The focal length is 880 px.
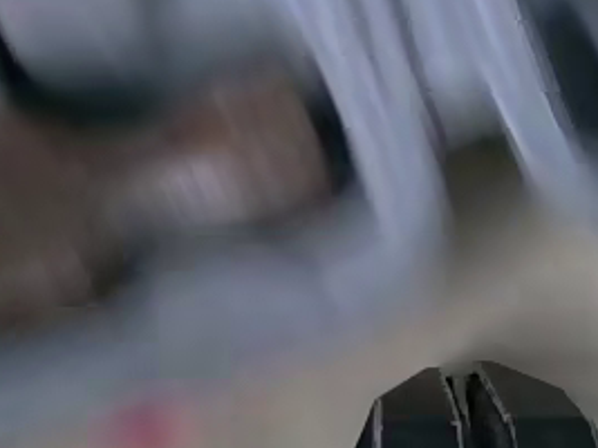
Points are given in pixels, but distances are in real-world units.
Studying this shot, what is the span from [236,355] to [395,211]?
24 millimetres

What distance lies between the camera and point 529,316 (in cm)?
10.0

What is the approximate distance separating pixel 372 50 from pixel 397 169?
13 mm

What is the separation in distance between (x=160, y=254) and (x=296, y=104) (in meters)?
0.021

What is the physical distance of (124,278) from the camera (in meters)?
0.093

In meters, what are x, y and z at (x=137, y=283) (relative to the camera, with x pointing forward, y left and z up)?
(0.093, 0.017, -0.006)

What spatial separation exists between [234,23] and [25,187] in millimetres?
29

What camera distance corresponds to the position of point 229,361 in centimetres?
9.8

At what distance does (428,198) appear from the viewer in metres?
0.093

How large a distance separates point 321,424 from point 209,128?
3.6 cm

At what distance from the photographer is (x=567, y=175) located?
0.095 m

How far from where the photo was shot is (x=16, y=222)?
3.63 inches

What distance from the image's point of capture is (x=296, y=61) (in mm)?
97

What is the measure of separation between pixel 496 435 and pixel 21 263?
0.166 feet

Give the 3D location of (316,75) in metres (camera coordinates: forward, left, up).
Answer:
(0.096, -0.002, 0.015)

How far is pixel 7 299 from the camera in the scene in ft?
0.301

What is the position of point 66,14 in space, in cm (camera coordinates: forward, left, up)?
(10.4, 2.6, 2.3)

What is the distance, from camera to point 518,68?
0.095 m
